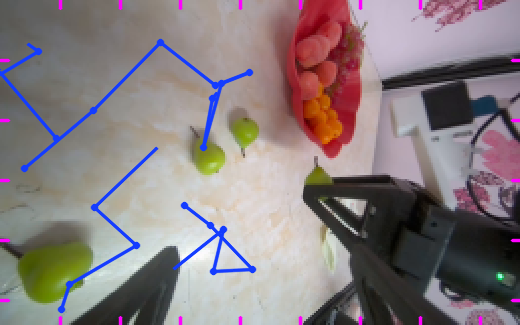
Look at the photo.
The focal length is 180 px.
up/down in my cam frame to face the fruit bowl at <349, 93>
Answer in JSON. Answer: {"value": "up"}
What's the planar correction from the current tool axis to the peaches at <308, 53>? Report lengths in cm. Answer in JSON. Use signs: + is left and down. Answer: {"left_cm": -7.0, "down_cm": -9.2}
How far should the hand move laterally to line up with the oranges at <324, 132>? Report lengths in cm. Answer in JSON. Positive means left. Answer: {"left_cm": -10.6}
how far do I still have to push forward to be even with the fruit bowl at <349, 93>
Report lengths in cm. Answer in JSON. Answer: {"value_cm": 33.9}
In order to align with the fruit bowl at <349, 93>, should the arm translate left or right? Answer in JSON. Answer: {"value": "right"}
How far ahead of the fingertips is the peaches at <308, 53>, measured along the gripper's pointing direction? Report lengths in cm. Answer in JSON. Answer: {"value_cm": 23.4}
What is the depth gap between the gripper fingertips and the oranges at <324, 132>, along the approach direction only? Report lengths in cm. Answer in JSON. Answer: {"value_cm": 22.4}
